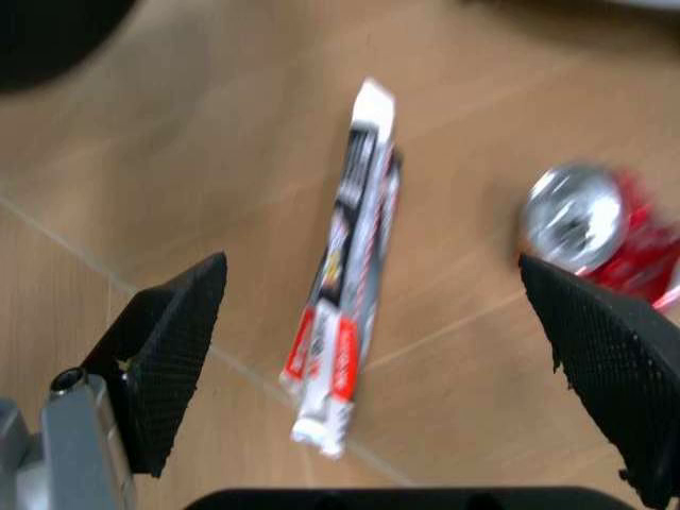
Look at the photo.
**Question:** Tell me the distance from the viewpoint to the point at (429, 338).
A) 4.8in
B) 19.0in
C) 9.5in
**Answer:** C

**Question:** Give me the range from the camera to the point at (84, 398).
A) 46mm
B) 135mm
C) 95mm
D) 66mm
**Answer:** D

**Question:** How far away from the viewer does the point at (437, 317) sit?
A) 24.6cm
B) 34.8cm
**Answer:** A

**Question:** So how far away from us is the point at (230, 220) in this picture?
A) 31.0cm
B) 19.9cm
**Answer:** A

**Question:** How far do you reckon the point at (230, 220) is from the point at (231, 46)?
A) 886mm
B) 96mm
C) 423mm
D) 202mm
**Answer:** D

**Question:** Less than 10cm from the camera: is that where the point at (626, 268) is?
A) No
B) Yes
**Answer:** A

